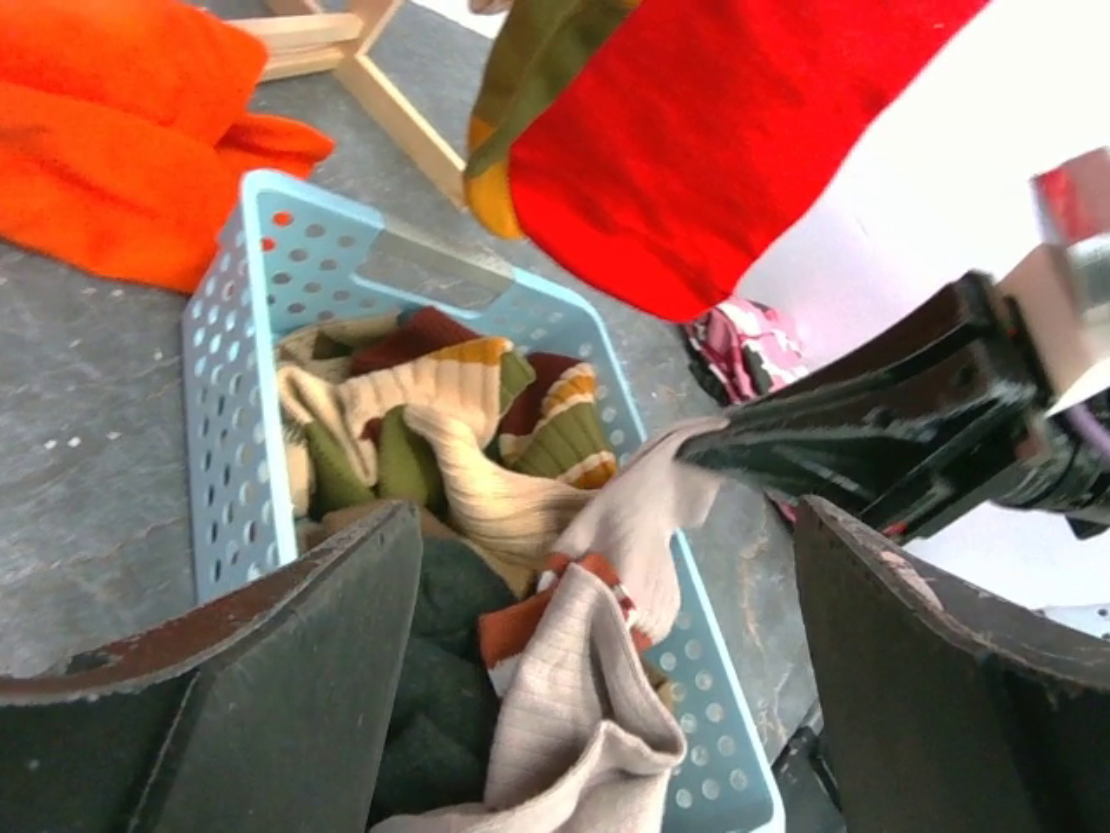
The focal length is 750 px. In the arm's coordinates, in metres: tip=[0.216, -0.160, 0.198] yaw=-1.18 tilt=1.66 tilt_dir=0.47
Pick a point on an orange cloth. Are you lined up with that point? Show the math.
Orange cloth: pixel (58, 122)
Spot straight below the gripper: (208, 787)
Gap right in the picture ≈ -0.154 m
Gap up in the picture ≈ 0.189 m
Picture right, in the arm's axes = (cos(yaw), sin(yaw)) = (cos(-1.18), sin(-1.18)) = (0.381, -0.925)
Picture up, in the arm's axes = (-sin(yaw), cos(yaw)) = (0.925, 0.381)
Move = gap right × picture right + gap up × picture up = -0.154 × (0.381, -0.925) + 0.189 × (0.925, 0.381) = (0.116, 0.214) m
Target = tip + move = (0.216, -0.160) + (0.116, 0.214) = (0.332, 0.054) m
Length of the move = √(0.116² + 0.214²) = 0.243 m
Lined up (within 0.02 m)? 0.243 ≥ 0.02, so no
